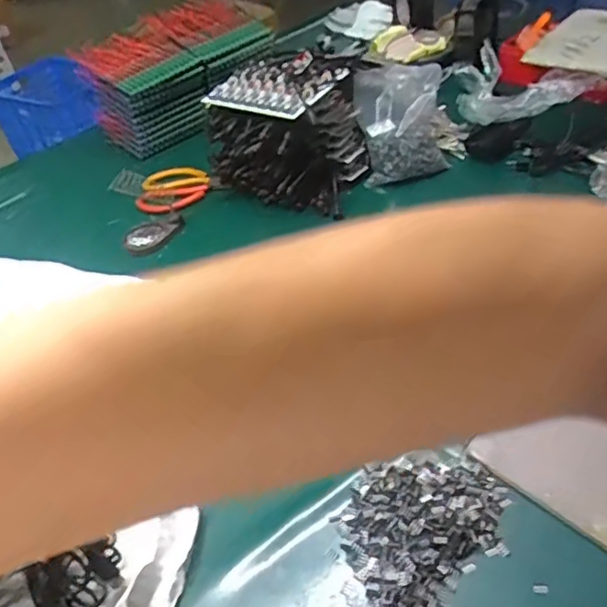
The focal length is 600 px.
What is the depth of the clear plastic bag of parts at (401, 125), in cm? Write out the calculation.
Opposite edges: (393, 63), (393, 184)
True size ≈ 15.1 cm
Apparent size = 184 - 63 = 121 px
Distance from the camera = focal length × true size / apparent size = 600 × 15.1 / 121 = 74.9 cm
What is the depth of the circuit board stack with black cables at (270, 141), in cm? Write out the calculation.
Opposite edges: (290, 50), (290, 209)
True size ≈ 20.1 cm
Apparent size = 209 - 50 = 159 px
Distance from the camera = focal length × true size / apparent size = 600 × 20.1 / 159 = 75.8 cm
